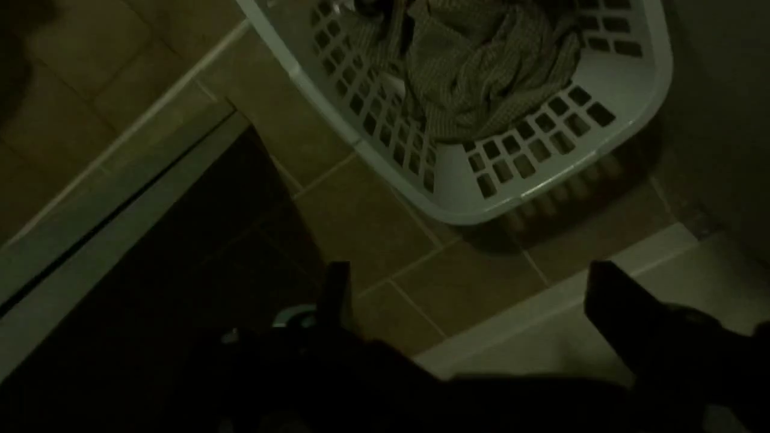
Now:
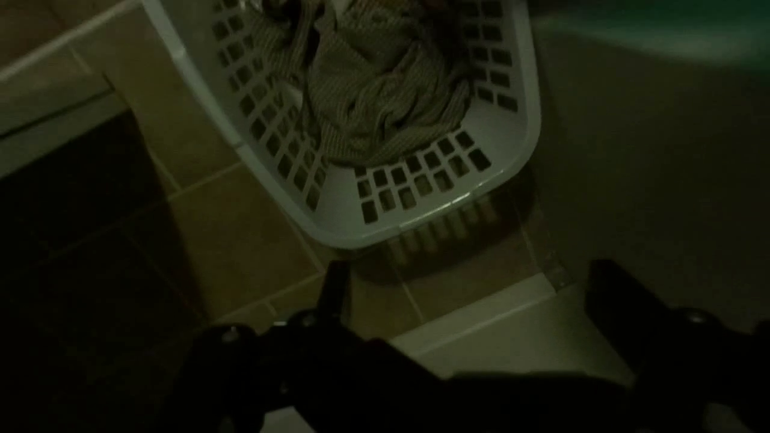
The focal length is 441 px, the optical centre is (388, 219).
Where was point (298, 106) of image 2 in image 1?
[401, 94]
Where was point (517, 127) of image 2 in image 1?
[644, 73]
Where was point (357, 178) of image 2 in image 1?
[467, 153]
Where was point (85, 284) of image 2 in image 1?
[237, 283]
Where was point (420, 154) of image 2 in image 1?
[530, 118]
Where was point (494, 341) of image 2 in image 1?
hidden
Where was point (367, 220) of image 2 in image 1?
[485, 194]
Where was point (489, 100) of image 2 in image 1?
[605, 48]
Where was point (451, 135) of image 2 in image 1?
[563, 93]
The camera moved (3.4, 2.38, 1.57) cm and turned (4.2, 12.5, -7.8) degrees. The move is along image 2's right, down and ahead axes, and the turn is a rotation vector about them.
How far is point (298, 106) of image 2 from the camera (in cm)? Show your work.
Match in image 1: (401, 94)
Lens distortion: small
With the camera's turn undone = (401, 94) rotated by (-4.2, -12.5, 7.8) degrees = (319, 123)
Shift in x = 319 − 298 = 21 px
Pixels from centre = 319 − 388 = -69 px
Depth = (focal length × move right − pixels from centre × move ahead) / shift = (441 × 3.4 − (-69) × 1.57) / 21 = (1499.4 − (-108.33)) / 21 = 1607.73 / 21 = 76.6 cm
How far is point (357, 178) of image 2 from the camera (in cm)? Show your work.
Match in image 1: (467, 153)
Lens distortion: small
With the camera's turn undone = (467, 153) rotated by (-4.2, -12.5, 7.8) degrees = (376, 191)
Shift in x = 376 − 357 = 19 px
Pixels from centre = 376 − 388 = -12 px
Depth = (focal length × move right − pixels from centre × move ahead) / shift = (441 × 3.4 − (-12) × 1.57) / 19 = (1499.4 − (-18.84)) / 19 = 1518.24 / 19 = 79.9 cm
